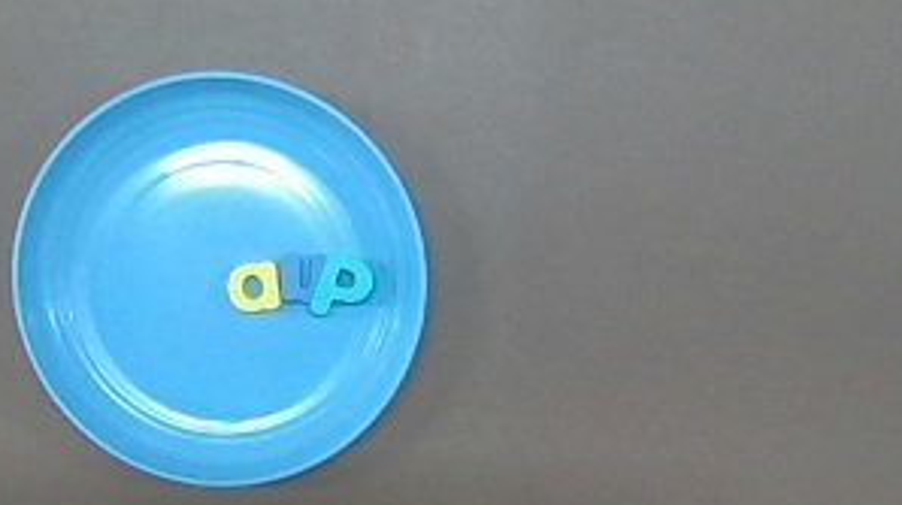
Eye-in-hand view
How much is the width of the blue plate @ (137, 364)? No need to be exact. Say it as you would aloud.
Twenty centimetres
